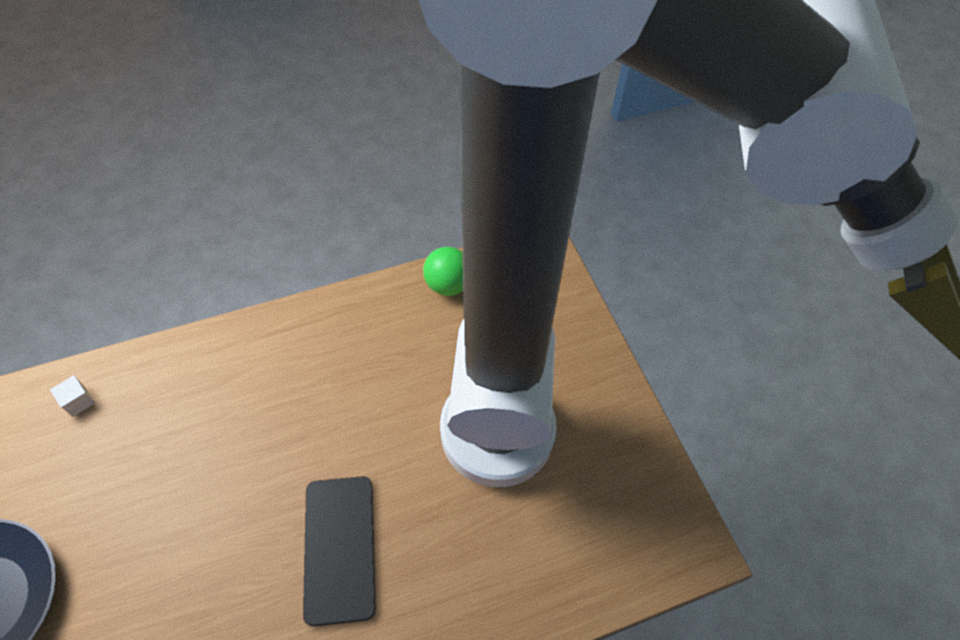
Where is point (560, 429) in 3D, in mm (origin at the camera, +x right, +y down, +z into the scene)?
(101, 137, 887)

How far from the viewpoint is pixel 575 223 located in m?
2.10

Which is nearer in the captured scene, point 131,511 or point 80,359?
point 131,511

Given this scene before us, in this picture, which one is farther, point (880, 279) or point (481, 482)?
point (880, 279)

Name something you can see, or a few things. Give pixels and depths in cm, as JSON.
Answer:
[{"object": "cube", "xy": [72, 396], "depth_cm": 86.4}, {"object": "ball", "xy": [444, 271], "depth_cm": 93.6}]

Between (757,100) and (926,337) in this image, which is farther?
(926,337)

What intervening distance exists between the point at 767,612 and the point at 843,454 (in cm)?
44.9

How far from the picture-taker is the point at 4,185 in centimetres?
213.1

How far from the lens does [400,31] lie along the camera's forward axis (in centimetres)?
254.5

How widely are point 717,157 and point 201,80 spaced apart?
67.81 inches

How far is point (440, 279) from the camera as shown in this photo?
939 millimetres

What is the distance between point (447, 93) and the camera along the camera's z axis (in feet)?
7.81

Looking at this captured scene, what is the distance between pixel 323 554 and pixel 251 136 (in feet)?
5.84

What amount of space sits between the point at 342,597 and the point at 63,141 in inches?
80.88

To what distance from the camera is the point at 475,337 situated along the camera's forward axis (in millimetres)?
624

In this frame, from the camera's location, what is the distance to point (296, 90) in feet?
7.79

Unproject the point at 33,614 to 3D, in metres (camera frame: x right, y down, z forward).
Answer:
(-0.472, 0.311, 0.750)

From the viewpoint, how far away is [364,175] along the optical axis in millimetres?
2181
